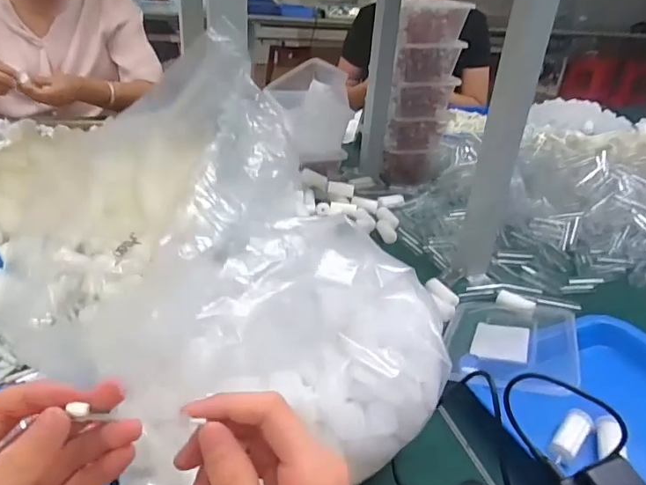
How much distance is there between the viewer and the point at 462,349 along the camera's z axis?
46.5 centimetres

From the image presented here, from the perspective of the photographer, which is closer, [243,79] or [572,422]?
[243,79]

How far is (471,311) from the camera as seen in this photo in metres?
0.550

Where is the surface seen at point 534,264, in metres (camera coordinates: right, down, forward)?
(0.288, 0.030, 0.671)

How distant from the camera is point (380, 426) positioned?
0.322 metres

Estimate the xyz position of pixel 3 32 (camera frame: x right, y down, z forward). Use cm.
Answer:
(-73.1, -48.1, 113.4)

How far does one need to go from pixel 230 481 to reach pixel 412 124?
0.765 metres

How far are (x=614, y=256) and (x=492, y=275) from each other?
203 mm

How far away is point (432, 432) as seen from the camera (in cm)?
43.3

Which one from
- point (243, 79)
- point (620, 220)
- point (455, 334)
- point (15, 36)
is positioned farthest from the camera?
point (15, 36)

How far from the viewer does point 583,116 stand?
3.946ft

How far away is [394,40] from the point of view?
30.93 inches

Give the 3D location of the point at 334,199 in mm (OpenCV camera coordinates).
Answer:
(19, -68, 779)

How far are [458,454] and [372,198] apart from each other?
0.454m

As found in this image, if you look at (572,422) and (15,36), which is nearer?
(572,422)

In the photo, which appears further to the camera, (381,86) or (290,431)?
(381,86)

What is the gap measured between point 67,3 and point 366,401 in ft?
3.981

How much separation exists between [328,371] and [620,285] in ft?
1.680

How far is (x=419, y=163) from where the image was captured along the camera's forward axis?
920 millimetres

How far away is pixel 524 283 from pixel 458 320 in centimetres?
13.2

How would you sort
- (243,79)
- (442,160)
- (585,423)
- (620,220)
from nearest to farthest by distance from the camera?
(243,79), (585,423), (620,220), (442,160)

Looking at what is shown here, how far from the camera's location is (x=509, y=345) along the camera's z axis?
470mm

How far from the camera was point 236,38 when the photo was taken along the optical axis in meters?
0.334
